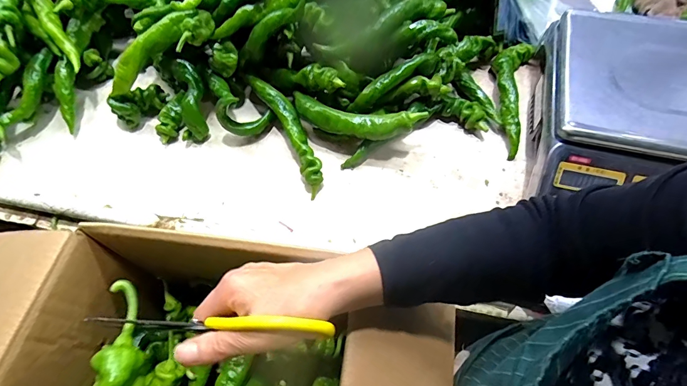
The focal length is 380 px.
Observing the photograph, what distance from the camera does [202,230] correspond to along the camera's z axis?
19.66 inches

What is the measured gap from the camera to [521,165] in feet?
1.844

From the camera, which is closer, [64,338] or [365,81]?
[64,338]

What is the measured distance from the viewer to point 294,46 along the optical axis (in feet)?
1.899

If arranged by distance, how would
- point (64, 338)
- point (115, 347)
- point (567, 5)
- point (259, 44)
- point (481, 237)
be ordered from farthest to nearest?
point (567, 5) > point (259, 44) > point (64, 338) > point (481, 237) > point (115, 347)

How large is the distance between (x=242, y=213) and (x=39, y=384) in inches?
10.91

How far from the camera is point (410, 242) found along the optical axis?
31.8 centimetres

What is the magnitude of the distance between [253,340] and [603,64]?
537 mm

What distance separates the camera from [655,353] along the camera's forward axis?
8.20 inches

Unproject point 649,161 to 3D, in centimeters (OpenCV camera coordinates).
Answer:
(35.6, -3.6, 44.1)

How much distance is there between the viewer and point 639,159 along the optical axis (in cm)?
44.2

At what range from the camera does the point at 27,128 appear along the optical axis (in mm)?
620

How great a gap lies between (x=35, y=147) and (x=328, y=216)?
483 mm

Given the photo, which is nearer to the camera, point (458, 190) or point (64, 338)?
point (64, 338)

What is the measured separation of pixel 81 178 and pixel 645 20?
2.771ft

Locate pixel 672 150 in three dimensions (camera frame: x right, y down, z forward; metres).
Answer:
(0.374, -0.048, 0.430)

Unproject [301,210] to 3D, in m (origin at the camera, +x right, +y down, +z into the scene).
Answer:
(-0.061, 0.026, 0.547)

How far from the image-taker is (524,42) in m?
0.654

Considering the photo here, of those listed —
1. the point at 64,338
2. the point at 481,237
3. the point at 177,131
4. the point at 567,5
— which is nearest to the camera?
the point at 481,237

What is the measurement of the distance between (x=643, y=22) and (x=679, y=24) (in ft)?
0.136

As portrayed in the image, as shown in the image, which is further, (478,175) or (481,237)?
(478,175)

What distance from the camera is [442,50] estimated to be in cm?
61.4

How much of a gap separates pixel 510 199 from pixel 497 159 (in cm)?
6.8
